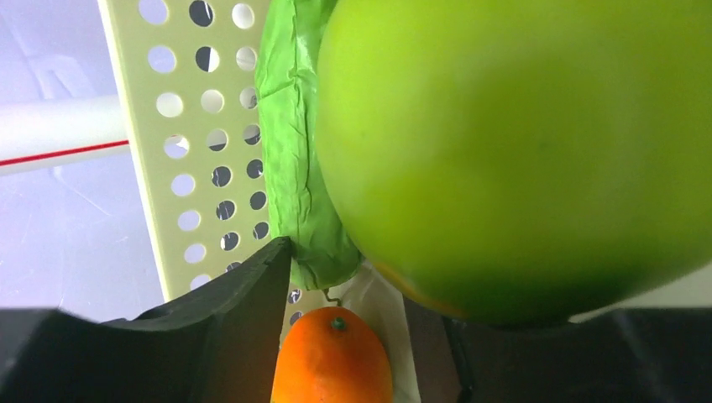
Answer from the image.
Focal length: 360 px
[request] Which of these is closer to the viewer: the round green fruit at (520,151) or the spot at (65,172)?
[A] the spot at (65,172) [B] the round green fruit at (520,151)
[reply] [B]
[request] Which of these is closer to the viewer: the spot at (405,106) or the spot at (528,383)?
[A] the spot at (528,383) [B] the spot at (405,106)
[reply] [A]
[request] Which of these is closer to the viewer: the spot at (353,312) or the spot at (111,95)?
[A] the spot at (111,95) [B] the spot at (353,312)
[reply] [B]
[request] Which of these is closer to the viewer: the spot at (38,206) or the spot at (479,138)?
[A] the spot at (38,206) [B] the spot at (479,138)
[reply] [B]
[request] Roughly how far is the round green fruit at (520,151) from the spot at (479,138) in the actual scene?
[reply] 0.7 centimeters
